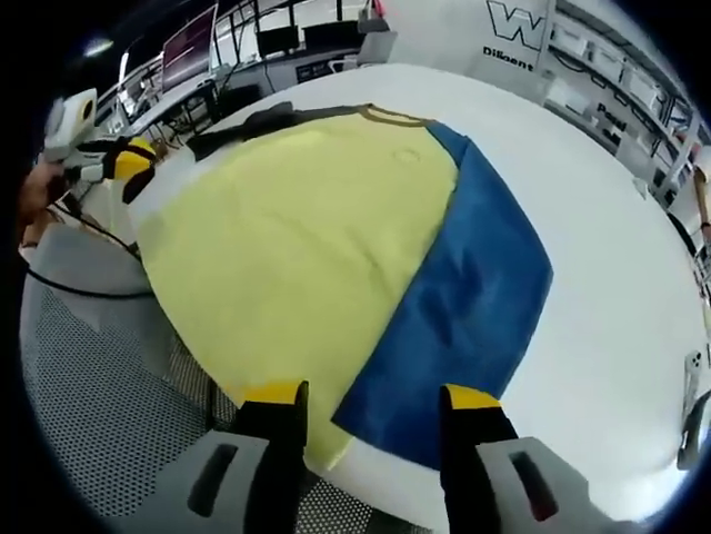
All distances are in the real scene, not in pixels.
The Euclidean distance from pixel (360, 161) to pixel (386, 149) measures 0.044 m.
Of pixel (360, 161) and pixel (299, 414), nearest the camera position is pixel (299, 414).
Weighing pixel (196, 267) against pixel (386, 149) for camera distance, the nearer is pixel (196, 267).
